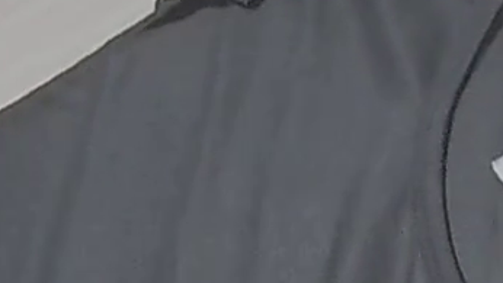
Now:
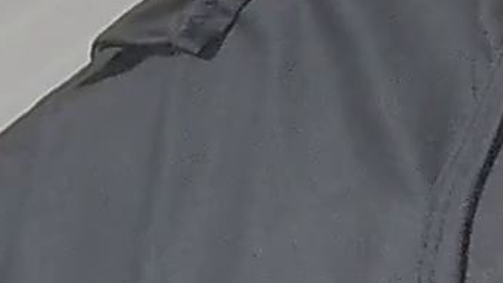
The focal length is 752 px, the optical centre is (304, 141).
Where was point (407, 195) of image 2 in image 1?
[409, 97]
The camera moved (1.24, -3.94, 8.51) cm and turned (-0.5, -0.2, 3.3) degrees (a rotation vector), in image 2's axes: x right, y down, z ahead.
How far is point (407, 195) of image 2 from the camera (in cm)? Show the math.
Same point in image 1: (409, 97)
Lens distortion: small
With the camera's turn undone = (409, 97) rotated by (0.5, 0.2, -3.3) degrees = (409, 84)
Shift in y = 84 - 195 = -111 px
Pixels from centre = 84 - 141 = -57 px
Depth = (focal length * move down - pixels from centre * move ahead) / shift = (752 * (-3.94) - (-57) * 8.51) / (-111) = (-2962.88 - (-485.07)) / (-111) = -2477.81 / (-111) = 22.3 cm
